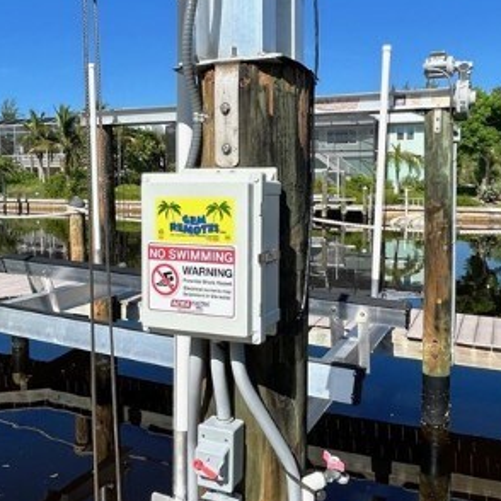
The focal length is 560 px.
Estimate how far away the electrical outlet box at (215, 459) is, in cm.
171.9
